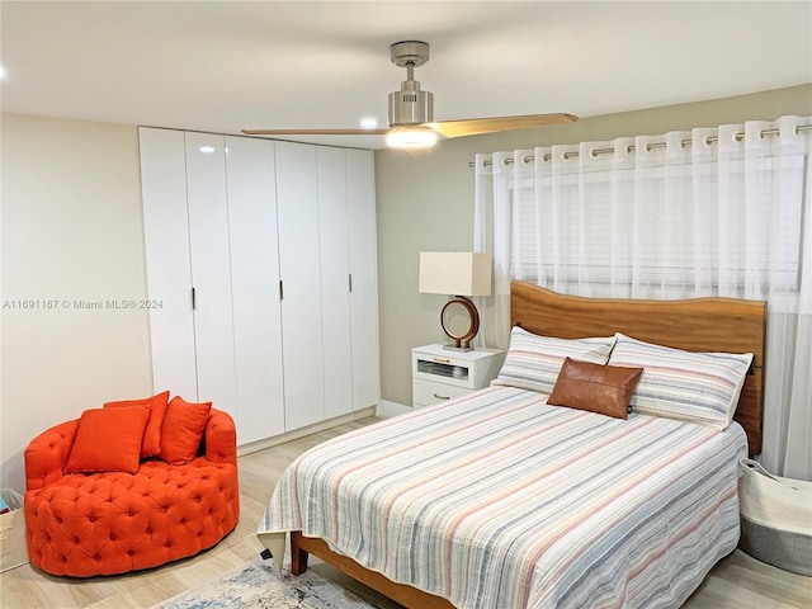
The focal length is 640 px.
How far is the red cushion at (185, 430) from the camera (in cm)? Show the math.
Edge pixels: (181, 398), (169, 463)
Physical size ~ 37.0 cm
Size in pixels = sqrt((181 - 169)**2 + (463 - 398)**2) = 66 px
Distance = focal length * physical size / size in pixels = 640 * 37.0 / 66 = 358.8 cm
